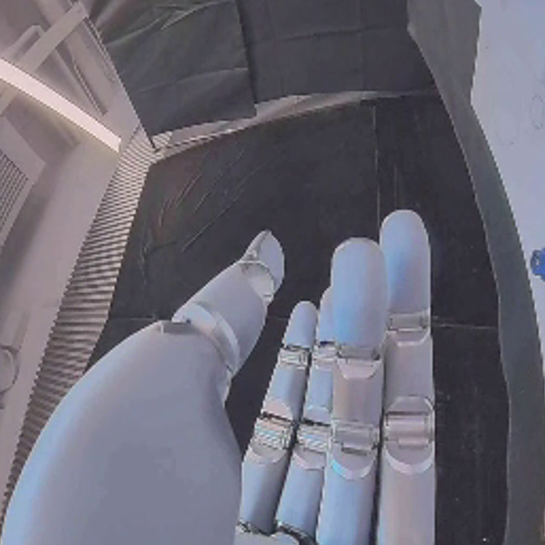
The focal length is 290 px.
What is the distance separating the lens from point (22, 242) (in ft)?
4.573

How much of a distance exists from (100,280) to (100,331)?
0.226m

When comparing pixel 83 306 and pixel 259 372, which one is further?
pixel 83 306

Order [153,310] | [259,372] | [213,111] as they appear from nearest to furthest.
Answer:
[259,372], [153,310], [213,111]

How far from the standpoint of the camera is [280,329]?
79.4 centimetres

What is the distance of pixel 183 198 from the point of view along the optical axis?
46.19 inches

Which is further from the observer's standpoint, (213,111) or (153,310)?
(213,111)

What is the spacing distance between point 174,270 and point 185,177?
40.5 cm

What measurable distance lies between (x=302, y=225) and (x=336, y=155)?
272mm

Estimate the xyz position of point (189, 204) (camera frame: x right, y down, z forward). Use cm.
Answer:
(-32.4, -22.8, 114.1)

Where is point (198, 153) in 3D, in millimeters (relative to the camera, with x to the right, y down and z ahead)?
(-321, -448, 1288)

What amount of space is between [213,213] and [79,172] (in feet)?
4.536

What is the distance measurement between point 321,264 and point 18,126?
194.9cm

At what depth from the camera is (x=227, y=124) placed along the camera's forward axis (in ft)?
4.317

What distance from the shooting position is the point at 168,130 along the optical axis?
1.275m

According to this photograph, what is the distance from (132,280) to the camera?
3.513ft

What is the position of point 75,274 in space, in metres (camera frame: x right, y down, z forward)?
(-0.992, -0.039, 1.255)

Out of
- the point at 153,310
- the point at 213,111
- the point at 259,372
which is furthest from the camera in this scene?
the point at 213,111

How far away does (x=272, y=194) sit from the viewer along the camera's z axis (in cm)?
103.4

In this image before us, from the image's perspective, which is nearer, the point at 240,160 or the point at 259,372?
the point at 259,372

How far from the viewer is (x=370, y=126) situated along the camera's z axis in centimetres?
105.3

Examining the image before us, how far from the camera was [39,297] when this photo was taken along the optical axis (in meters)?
1.287

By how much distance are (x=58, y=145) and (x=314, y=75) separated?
1768mm
